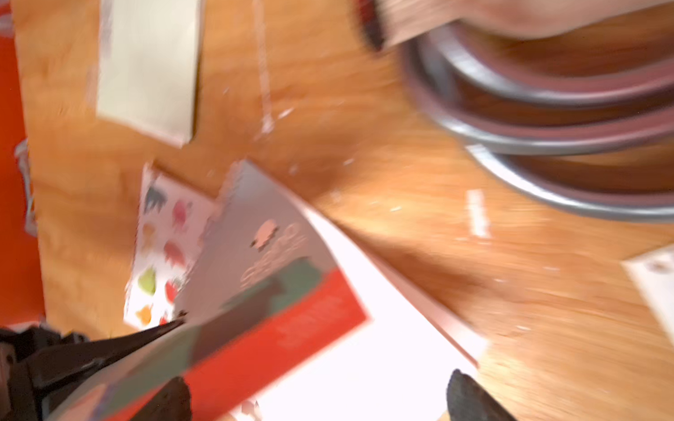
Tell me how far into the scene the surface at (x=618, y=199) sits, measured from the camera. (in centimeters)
approximately 14.8 cm
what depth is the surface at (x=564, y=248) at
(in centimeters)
approximately 17.1 cm
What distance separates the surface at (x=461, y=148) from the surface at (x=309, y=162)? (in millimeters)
approximately 111 mm
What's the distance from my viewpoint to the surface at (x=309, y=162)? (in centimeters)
approximately 24.3 cm
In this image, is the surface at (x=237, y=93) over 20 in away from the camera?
nope
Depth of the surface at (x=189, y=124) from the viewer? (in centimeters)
approximately 30.4 cm
